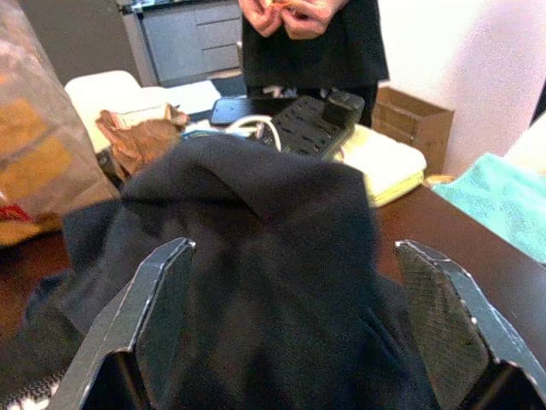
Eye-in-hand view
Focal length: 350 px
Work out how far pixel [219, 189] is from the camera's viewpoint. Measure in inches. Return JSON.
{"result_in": 6.6}
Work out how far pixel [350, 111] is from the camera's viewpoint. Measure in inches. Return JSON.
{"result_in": 17.6}
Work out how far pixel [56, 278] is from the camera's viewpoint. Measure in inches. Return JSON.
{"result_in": 10.9}
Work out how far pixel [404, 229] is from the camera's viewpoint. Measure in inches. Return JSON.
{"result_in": 14.3}
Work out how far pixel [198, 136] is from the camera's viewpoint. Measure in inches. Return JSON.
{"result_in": 7.4}
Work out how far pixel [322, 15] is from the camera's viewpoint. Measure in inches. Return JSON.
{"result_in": 20.8}
